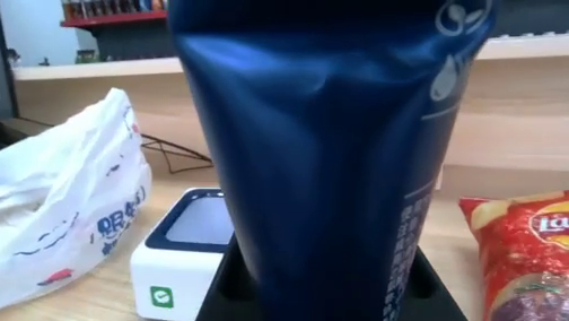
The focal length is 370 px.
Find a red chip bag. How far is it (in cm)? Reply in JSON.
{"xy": [566, 288], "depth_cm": 19.7}
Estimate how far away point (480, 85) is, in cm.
47.3
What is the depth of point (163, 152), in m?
0.69
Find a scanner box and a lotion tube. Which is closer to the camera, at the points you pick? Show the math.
Scanner box: at (182, 266), depth ≈ 25.5 cm
Lotion tube: at (334, 170), depth ≈ 4.5 cm
Compare the depths: 4.5 < 25.5
Closer to the camera: lotion tube
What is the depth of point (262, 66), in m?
0.04
